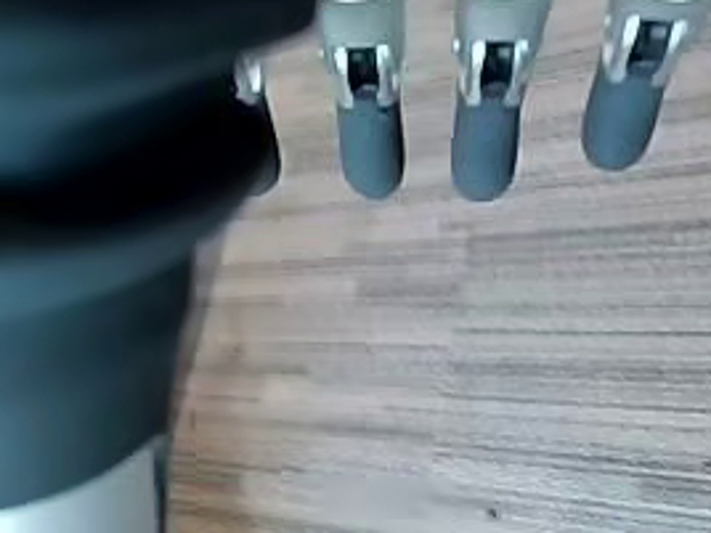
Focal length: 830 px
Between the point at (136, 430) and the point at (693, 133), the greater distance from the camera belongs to the point at (693, 133).
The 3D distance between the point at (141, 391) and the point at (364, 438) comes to 70.4 centimetres.
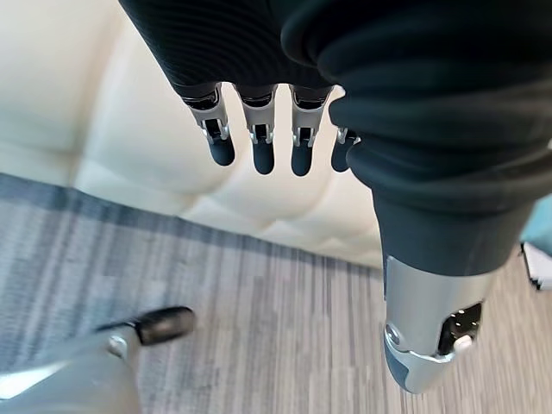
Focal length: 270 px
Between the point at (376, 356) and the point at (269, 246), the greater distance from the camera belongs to the point at (376, 356).
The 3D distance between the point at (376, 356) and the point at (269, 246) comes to 62.7 centimetres.
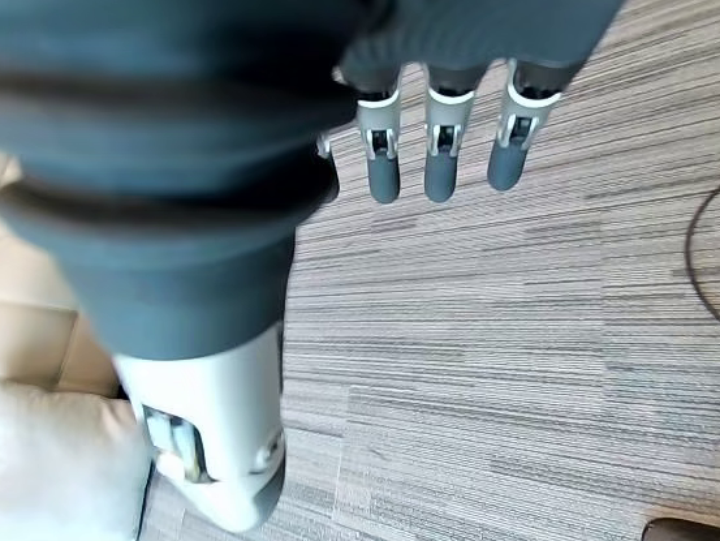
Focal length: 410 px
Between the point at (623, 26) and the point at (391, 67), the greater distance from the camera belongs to the point at (623, 26).
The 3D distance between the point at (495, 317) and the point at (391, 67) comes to 63.2 centimetres.
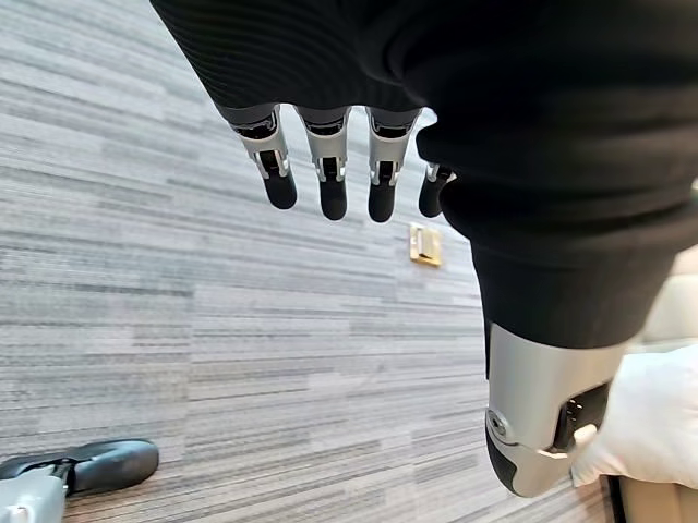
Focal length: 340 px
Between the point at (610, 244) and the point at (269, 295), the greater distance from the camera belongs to the point at (269, 295).
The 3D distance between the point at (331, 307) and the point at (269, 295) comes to 13.8 centimetres.
